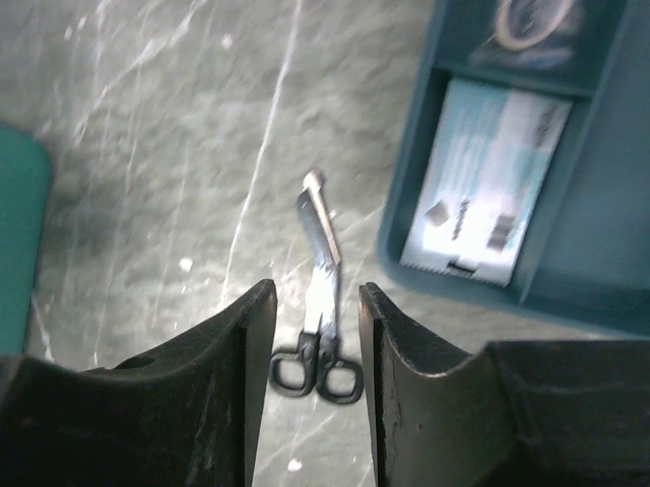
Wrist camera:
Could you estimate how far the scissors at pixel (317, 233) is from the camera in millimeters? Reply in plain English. Approximately 231 millimetres.
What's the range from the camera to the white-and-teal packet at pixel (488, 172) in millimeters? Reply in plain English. That's 204 millimetres.
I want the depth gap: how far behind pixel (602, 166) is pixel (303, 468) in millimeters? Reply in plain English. 77 millimetres, approximately.
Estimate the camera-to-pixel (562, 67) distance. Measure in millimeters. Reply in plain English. It's roughly 183 millimetres from the lens.
